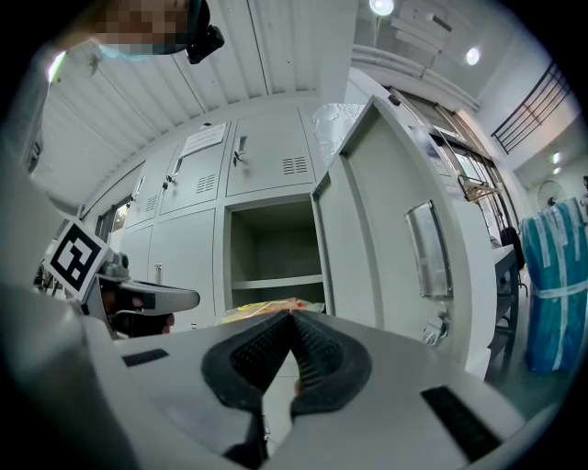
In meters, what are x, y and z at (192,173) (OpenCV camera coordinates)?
(-0.359, -0.225, 0.402)

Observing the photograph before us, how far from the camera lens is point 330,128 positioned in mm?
471

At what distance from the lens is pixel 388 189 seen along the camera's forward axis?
0.140 metres

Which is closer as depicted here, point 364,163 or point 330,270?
point 364,163

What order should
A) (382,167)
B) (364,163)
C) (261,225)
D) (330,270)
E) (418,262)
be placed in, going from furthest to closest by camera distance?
(261,225)
(330,270)
(364,163)
(382,167)
(418,262)

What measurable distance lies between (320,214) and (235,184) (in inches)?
10.11

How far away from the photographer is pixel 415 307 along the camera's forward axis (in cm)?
10.5

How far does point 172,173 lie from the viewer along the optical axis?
0.416 metres

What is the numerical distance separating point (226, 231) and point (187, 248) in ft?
0.416

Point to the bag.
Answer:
(262,309)

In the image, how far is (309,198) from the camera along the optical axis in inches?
14.25

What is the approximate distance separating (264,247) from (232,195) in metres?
0.401

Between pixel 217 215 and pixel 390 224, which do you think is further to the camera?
pixel 217 215

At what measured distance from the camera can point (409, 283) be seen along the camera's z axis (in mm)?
116

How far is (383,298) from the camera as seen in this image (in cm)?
15.0

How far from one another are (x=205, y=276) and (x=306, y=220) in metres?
0.431

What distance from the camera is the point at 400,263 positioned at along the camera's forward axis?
12.9 cm

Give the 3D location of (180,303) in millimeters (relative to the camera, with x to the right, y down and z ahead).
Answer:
(-149, 87, 142)
